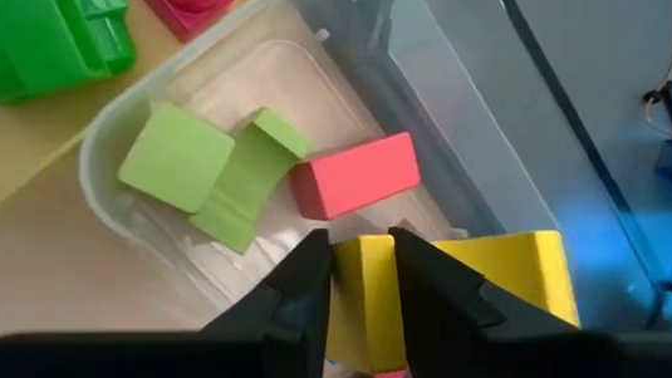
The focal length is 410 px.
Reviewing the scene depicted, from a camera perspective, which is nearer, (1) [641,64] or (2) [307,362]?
(2) [307,362]

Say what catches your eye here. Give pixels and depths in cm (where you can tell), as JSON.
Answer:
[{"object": "clear plastic bin", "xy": [417, 59]}, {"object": "small yellow plastic block", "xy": [523, 268], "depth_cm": 10.2}]

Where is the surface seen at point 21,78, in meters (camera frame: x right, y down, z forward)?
(-0.093, -0.033, 0.115)

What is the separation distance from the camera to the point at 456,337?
0.221ft

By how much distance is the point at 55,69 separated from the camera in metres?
0.12

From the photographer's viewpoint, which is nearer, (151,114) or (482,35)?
(151,114)

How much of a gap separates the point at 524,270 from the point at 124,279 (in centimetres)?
16.5

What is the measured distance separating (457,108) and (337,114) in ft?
0.22

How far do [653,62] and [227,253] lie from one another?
97.07 inches

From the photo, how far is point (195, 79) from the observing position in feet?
0.62

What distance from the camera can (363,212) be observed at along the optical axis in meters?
0.24

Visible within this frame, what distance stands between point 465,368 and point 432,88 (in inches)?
6.59

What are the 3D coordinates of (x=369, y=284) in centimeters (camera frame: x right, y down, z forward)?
(0.7, 2.1, 9.1)

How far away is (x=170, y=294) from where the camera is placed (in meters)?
0.19

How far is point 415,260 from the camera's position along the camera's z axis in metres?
0.09

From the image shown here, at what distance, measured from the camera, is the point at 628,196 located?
191.6 centimetres

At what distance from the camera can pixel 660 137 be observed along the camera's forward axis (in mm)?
2035

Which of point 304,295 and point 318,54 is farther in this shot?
point 318,54
